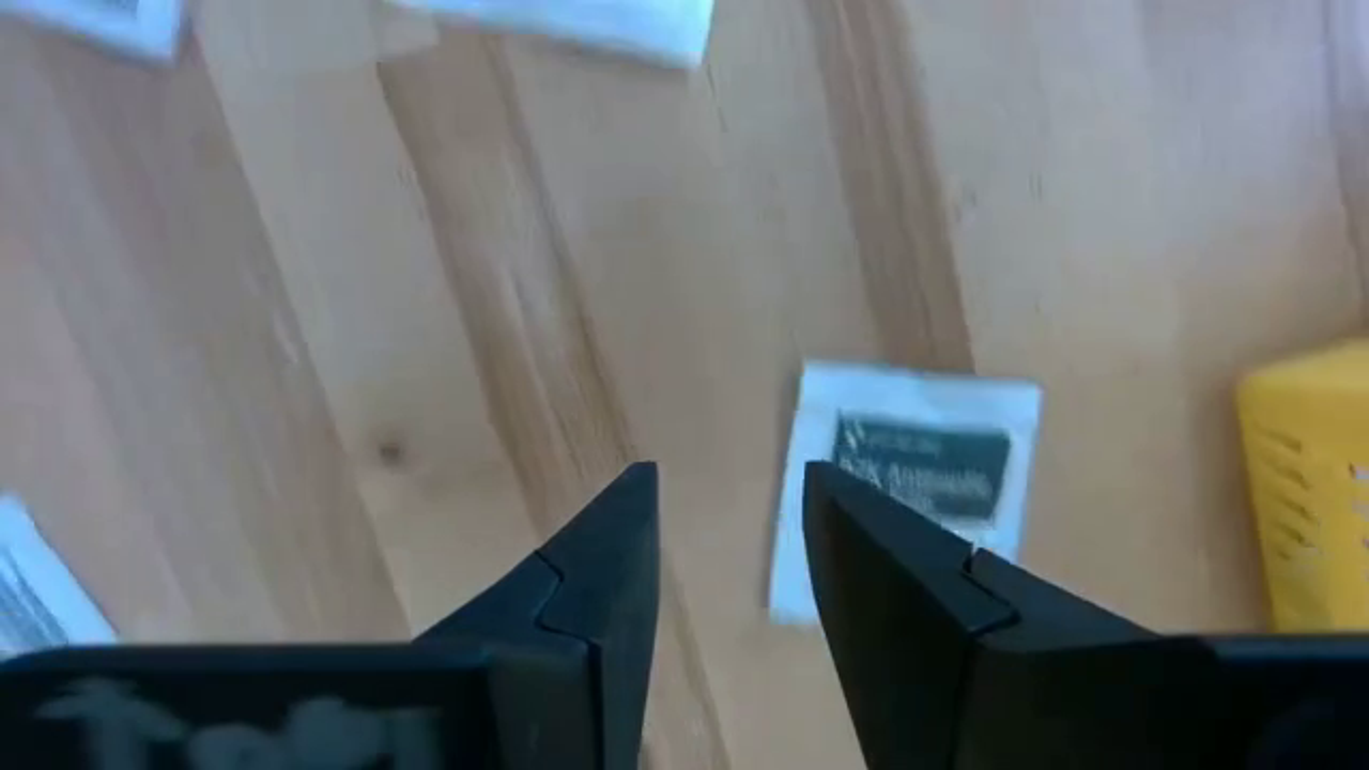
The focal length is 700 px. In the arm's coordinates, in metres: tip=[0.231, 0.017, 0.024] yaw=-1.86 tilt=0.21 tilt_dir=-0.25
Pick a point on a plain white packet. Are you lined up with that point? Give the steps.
Plain white packet: at (863, 398)
Going straight down, the gripper lands at: (734, 443)
Error right in the image ≈ 0.026 m
Error up in the image ≈ 0.010 m
Image right, in the arm's axes = (cos(yaw), sin(yaw)) = (cos(-1.86), sin(-1.86)) = (-0.285, -0.958)
Image up, in the arm's axes = (-sin(yaw), cos(yaw)) = (0.958, -0.285)
Move = error right × image right + error up × image up = 0.026 × (-0.285, -0.958) + 0.010 × (0.958, -0.285) = (0.002, -0.028) m
New position = tip + move = (0.231, 0.017) + (0.002, -0.028) = (0.233, -0.011) m
Length of the move = √(0.002² + (-0.028)²) = 0.028 m
Lined up (within 0.02 m)? 0.028 ≥ 0.02, so no
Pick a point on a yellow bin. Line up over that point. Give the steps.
Yellow bin: at (1305, 396)
Going straight down, the gripper lands at: (734, 443)
Error right in the image ≈ 0.104 m
Error up in the image ≈ 0.013 m
Image right, in the arm's axes = (cos(yaw), sin(yaw)) = (cos(-1.86), sin(-1.86)) = (-0.285, -0.958)
Image up, in the arm's axes = (-sin(yaw), cos(yaw)) = (0.958, -0.285)
Move = error right × image right + error up × image up = 0.104 × (-0.285, -0.958) + 0.013 × (0.958, -0.285) = (-0.017, -0.103) m
New position = tip + move = (0.231, 0.017) + (-0.017, -0.103) = (0.214, -0.086) m
Length of the move = √((-0.017)² + (-0.103)²) = 0.104 m
Already lined up (within 0.02 m)? 0.104 ≥ 0.02, so no
